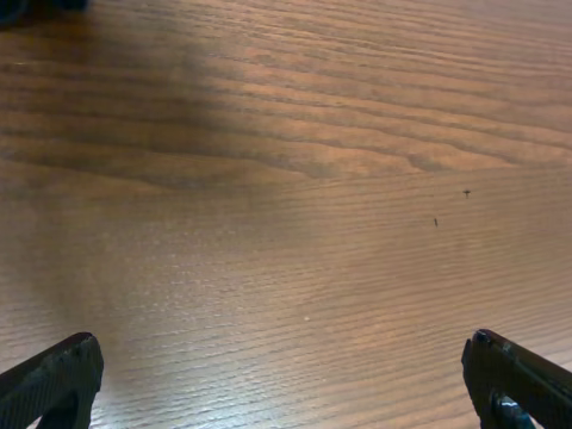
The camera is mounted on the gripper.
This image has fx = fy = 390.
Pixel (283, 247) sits 22.9 cm from the camera.
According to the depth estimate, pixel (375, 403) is 23.6 cm from the camera.
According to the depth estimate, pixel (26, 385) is 6.8 cm from the camera.
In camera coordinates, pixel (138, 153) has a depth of 20.7 cm.
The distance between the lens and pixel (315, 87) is 25.1 cm.
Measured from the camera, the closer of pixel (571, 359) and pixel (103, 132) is pixel (103, 132).
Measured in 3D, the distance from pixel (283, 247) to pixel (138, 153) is 9.6 cm.
